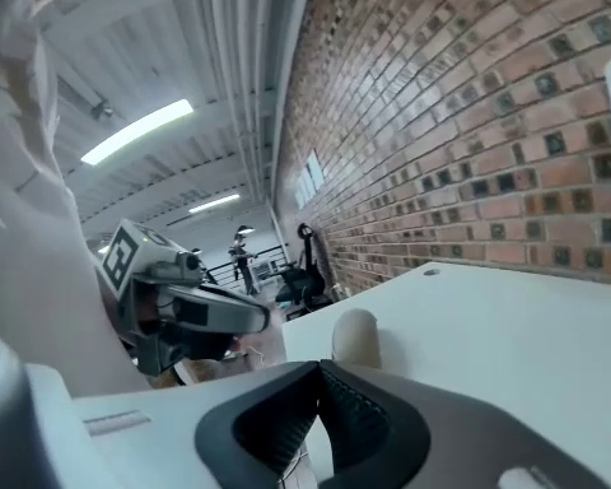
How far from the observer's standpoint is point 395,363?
0.246 meters

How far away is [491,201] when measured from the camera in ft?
1.183

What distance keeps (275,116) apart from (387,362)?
2.836 metres

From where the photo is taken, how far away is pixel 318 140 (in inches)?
50.89

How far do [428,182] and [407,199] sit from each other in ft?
0.402

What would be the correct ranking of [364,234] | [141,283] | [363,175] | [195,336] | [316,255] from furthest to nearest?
[316,255]
[364,234]
[363,175]
[195,336]
[141,283]

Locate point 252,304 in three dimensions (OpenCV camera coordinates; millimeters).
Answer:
(-48, 53, 163)

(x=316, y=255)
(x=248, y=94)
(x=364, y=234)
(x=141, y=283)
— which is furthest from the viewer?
(x=316, y=255)

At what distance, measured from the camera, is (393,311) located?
403 mm

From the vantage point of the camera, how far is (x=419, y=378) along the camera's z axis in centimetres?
19.8

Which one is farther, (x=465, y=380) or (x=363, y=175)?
(x=363, y=175)

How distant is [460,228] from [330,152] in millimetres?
941

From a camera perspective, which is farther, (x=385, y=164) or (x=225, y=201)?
(x=225, y=201)

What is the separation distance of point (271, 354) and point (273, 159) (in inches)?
115.16

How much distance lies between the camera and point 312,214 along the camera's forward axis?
2.009m

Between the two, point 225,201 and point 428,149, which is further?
point 225,201

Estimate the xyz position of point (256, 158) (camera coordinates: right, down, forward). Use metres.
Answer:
(-0.826, -1.449, 3.123)

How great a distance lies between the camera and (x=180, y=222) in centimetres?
417.5

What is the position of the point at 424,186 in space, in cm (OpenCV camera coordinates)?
(39.7, -20.5, 57.8)

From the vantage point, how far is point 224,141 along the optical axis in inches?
116.87

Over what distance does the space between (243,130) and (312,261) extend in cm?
189.8

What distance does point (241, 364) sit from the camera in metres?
1.584

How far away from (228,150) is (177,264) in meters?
3.741
